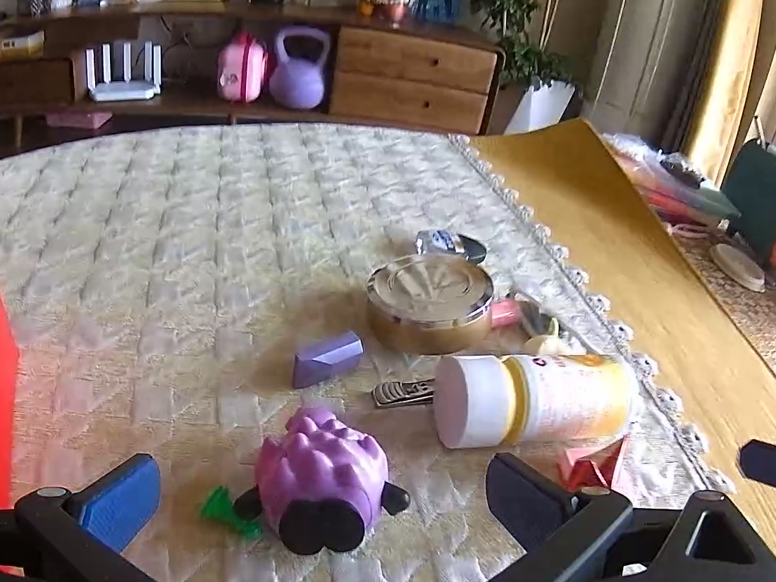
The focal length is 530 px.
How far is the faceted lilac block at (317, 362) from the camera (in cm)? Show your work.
Real span ≈ 3.9 cm
Edges: (293, 370), (363, 349)
Span in pixels = √((363 − 293)² + (370 − 349)²) = 73 px
Depth = focal length × real span / span in pixels = 530 × 3.9 / 73 = 28.3 cm
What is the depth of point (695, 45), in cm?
121.2
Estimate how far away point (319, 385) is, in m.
0.279
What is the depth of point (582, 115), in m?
1.598
